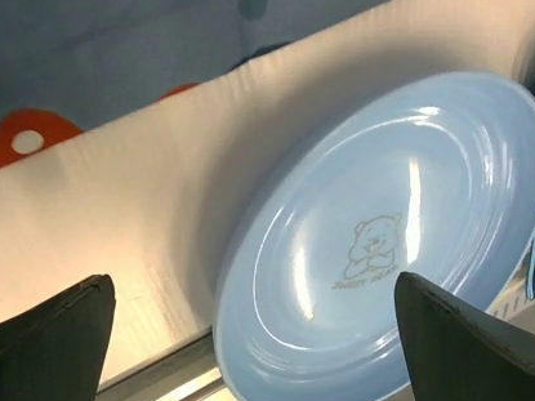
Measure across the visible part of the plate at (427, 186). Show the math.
Real span ≈ 18.6 cm
Edges: (227, 385), (530, 97)
Apparent span = √((530 − 227)² + (385 − 97)²) = 418 px
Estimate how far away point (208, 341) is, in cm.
25.3
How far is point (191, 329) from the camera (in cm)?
23.9
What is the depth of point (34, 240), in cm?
17.6
